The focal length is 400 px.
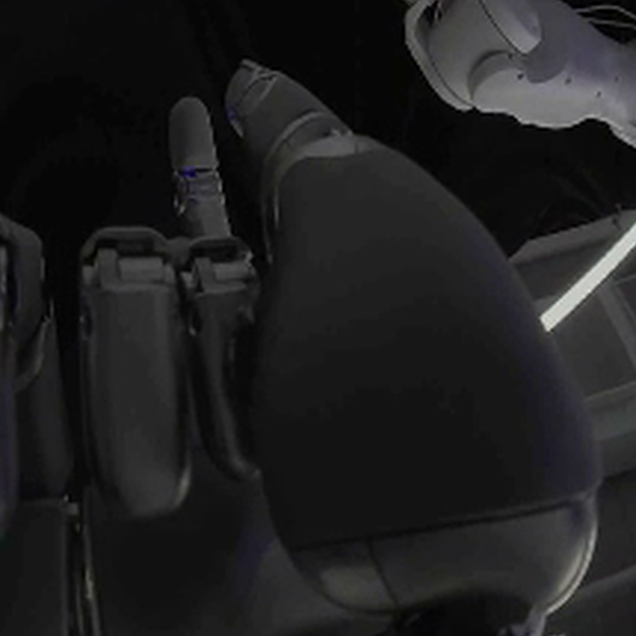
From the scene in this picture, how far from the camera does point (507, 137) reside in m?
1.008

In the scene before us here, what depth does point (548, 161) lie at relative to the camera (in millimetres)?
1091

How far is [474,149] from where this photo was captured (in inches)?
39.87

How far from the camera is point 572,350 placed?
222.2 cm

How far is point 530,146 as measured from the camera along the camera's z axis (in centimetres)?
104.2

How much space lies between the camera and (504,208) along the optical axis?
1190 millimetres

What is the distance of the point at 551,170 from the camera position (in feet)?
3.653

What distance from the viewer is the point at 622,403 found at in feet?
6.448

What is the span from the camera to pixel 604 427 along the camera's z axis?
2001mm
